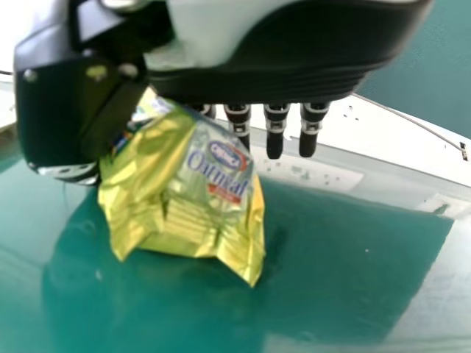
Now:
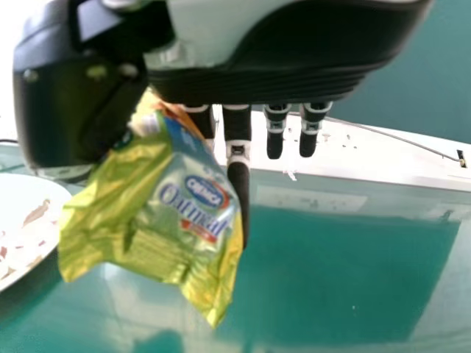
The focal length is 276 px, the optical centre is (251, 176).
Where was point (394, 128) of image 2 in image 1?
[398, 108]
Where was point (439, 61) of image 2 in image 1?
[451, 48]
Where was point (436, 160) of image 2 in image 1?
[438, 147]
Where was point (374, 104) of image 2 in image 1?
[380, 79]
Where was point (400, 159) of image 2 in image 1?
[402, 138]
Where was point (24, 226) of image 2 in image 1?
out of view
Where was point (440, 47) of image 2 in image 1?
[453, 35]
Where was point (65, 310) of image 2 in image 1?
out of view
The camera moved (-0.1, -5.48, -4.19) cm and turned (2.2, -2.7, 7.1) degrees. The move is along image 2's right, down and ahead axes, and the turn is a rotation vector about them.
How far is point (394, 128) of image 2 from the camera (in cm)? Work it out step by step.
Match in image 1: (398, 108)
Lens distortion: too large to triangulate
Estimated depth: about 55.8 cm
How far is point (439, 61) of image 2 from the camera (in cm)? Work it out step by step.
Match in image 1: (451, 48)
Lens distortion: too large to triangulate
Estimated depth: about 49.7 cm
